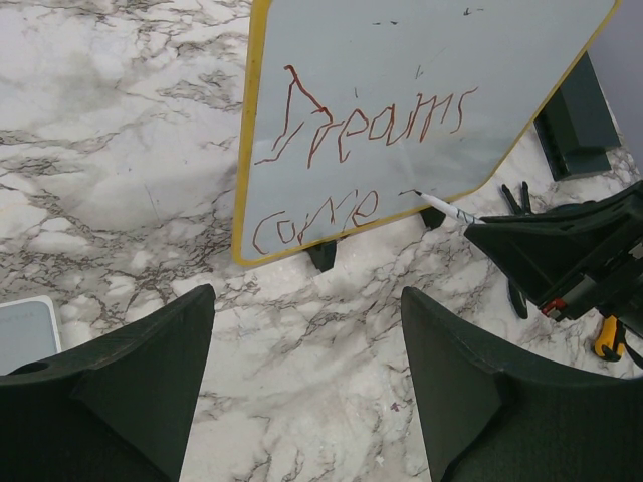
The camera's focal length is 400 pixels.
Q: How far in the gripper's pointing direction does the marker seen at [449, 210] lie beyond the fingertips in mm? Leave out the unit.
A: 163
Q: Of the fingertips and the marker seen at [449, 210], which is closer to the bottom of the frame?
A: The fingertips.
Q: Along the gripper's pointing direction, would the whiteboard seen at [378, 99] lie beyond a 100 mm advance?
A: Yes.
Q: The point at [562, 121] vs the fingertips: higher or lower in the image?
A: Higher.
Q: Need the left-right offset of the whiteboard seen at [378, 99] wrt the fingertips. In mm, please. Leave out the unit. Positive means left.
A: -40
